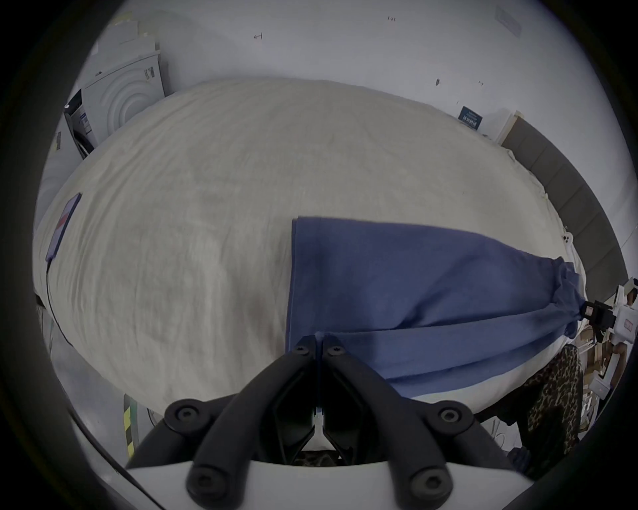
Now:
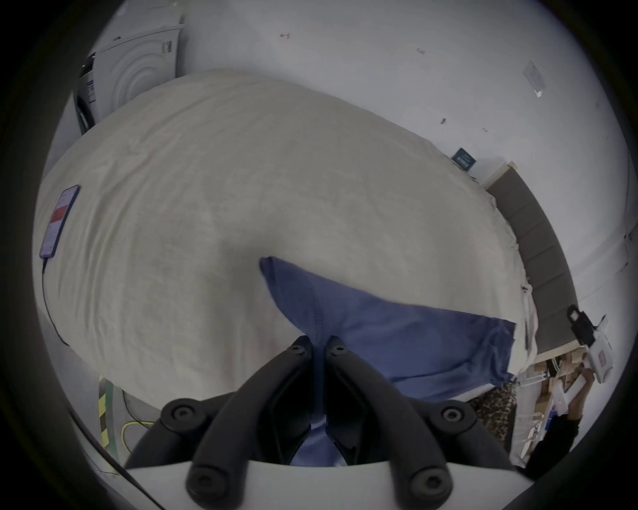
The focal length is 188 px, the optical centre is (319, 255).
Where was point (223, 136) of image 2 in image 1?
[210, 118]
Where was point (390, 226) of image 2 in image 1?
[408, 163]
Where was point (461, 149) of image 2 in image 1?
[464, 108]
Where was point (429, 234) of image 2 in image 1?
[455, 173]
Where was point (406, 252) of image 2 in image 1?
[435, 187]
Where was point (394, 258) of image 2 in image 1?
[423, 192]
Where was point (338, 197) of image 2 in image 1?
[339, 140]
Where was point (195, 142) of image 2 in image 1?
[183, 129]
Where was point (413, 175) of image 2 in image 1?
[421, 126]
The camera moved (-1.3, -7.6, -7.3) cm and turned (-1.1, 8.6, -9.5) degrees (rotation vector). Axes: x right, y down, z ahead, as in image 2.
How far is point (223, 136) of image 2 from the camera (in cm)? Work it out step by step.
In image 1: (210, 118)
Lens distortion: too large to triangulate
Depth ≈ 31.5 cm
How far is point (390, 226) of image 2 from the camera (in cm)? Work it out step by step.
In image 1: (408, 163)
Lens distortion: too large to triangulate
Depth ≈ 35.1 cm
